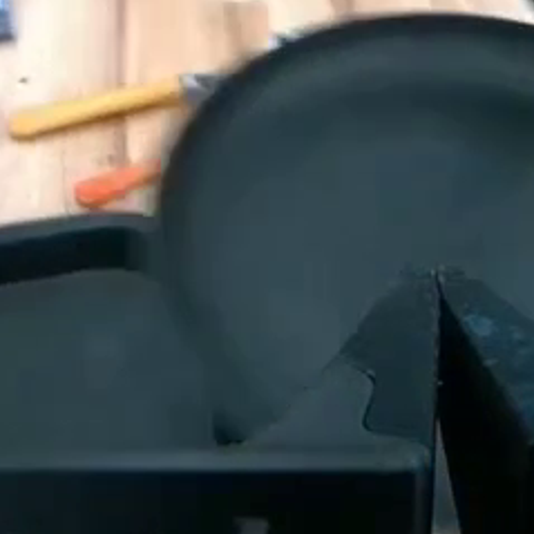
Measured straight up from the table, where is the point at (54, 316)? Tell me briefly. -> Its height is 0 millimeters.
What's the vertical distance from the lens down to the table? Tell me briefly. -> It's 314 millimeters up.
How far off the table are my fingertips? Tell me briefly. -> I'd estimate 219 millimeters.
